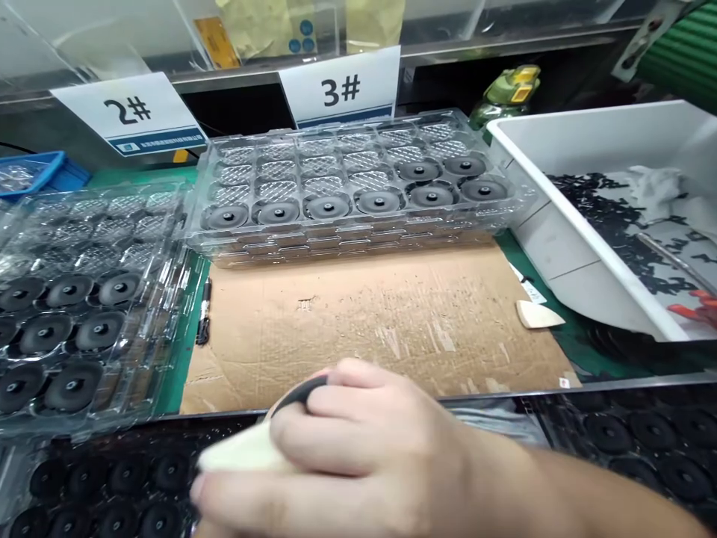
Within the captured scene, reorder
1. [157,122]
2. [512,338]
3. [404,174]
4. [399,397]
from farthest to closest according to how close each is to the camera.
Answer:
[157,122]
[404,174]
[512,338]
[399,397]

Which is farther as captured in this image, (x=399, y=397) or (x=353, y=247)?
(x=353, y=247)

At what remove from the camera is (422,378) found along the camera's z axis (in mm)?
311

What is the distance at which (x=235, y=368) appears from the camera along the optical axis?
11.94 inches

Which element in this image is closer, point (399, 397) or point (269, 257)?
point (399, 397)

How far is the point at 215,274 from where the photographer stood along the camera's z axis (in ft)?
1.250

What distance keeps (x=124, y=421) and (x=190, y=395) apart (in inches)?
2.70

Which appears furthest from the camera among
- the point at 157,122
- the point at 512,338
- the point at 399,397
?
the point at 157,122

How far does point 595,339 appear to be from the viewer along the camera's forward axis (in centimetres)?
33.3

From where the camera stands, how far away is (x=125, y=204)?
0.383 metres

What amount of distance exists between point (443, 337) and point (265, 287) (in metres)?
0.288

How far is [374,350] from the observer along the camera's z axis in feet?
1.066

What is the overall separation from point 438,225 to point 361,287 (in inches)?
6.65

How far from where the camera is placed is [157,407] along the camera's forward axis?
0.871ft

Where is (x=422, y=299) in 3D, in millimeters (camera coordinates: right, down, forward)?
(95, 61, 363)

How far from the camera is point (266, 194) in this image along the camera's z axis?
0.365 metres

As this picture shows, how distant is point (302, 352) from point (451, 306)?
0.233 m

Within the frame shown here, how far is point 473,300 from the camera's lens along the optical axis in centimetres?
36.6

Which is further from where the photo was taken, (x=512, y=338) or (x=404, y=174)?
(x=404, y=174)

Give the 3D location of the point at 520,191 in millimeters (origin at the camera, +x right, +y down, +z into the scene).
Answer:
(216, -139, 339)

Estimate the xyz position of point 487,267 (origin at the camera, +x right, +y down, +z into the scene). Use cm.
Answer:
(20.4, -0.3, 39.8)

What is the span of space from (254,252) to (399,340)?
28.0 cm

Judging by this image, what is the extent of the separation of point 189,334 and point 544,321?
51.1 centimetres
